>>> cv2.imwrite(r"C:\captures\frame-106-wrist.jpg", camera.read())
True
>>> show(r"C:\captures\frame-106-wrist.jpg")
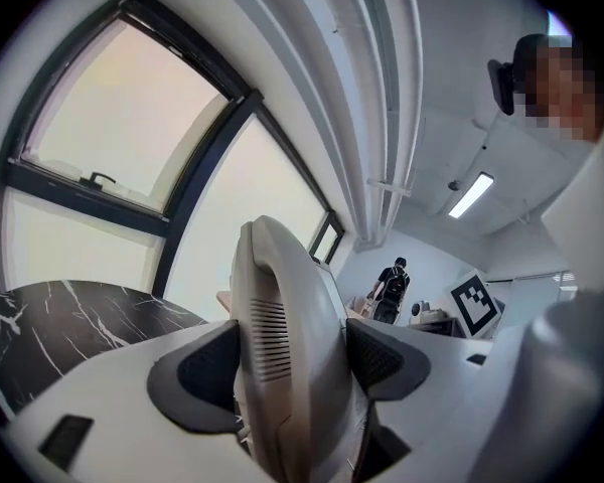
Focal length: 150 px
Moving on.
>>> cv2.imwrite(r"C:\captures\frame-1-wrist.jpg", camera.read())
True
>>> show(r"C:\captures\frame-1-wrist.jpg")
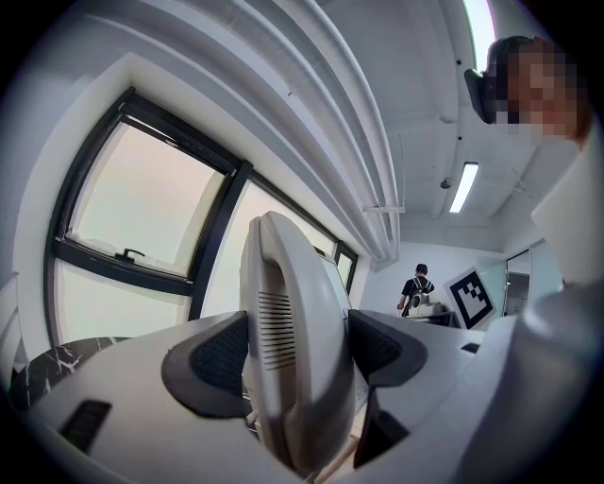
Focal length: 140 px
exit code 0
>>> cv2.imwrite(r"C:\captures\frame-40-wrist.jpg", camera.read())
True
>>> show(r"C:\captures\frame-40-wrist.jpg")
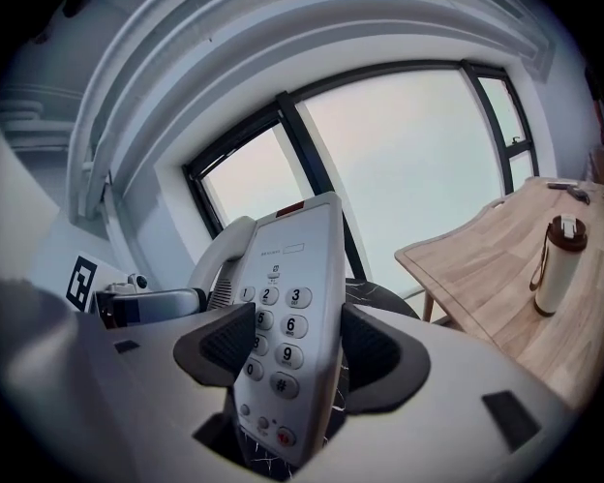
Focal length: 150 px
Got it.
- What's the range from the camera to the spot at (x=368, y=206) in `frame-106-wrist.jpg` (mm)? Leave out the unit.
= 2009
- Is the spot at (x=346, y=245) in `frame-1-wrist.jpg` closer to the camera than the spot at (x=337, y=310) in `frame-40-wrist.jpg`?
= no
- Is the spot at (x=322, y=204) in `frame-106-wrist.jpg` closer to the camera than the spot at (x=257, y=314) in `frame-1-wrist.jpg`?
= no
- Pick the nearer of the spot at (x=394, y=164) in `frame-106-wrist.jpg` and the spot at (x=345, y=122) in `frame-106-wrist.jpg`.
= spot at (x=345, y=122) in `frame-106-wrist.jpg`
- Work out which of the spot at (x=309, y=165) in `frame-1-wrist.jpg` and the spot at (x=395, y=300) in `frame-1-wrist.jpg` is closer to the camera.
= spot at (x=309, y=165) in `frame-1-wrist.jpg`
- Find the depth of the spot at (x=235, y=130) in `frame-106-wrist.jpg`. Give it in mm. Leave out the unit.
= 662
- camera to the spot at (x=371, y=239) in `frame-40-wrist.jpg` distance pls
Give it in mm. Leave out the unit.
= 962
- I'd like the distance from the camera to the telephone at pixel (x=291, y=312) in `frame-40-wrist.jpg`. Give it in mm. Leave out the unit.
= 91
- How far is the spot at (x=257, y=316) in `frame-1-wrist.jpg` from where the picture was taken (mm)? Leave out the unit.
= 82
